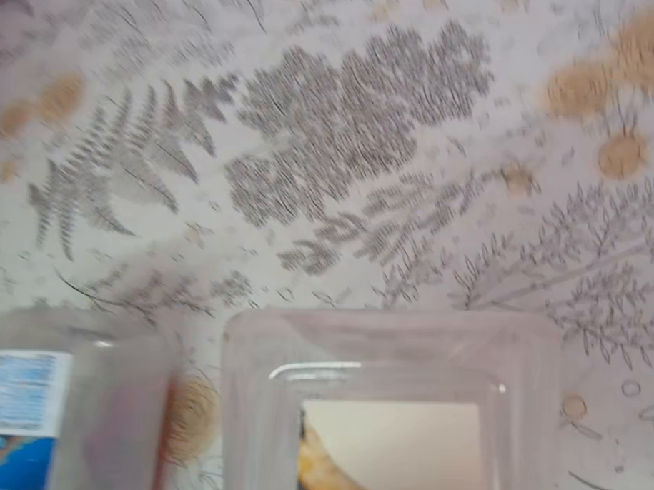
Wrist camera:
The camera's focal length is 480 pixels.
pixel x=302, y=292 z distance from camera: 24.1 centimetres
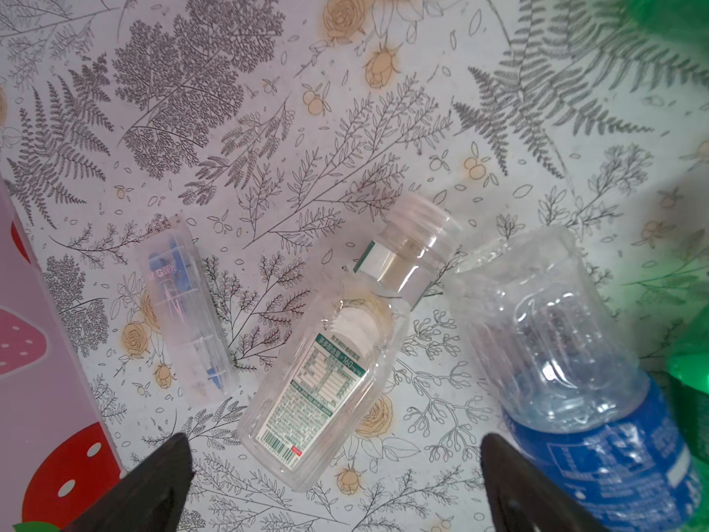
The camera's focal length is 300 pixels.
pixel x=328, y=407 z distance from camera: 14.9 centimetres
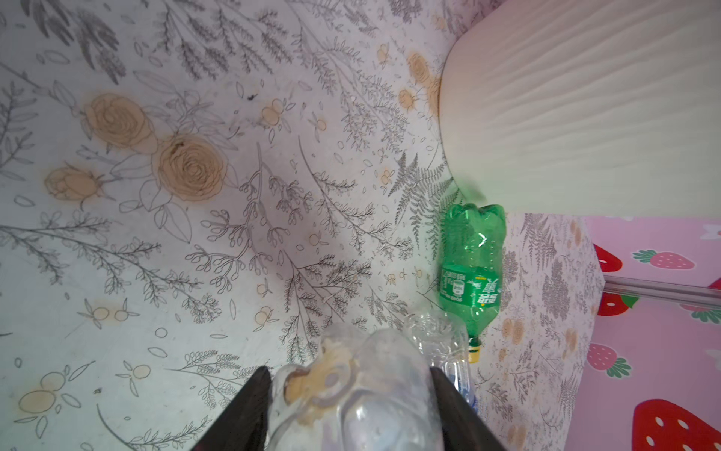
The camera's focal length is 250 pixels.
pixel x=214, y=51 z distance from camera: 16.7 centimetres
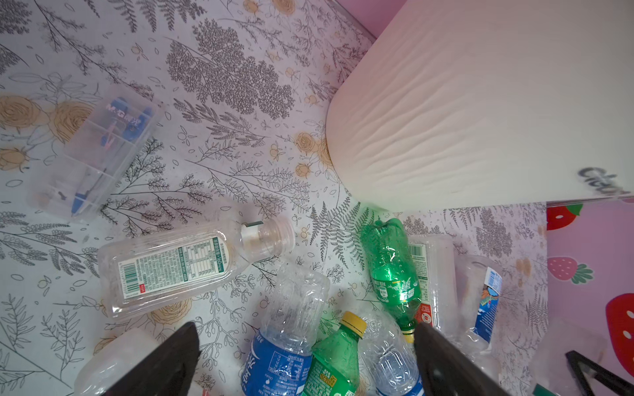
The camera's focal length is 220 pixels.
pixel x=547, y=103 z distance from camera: 12.9 centimetres
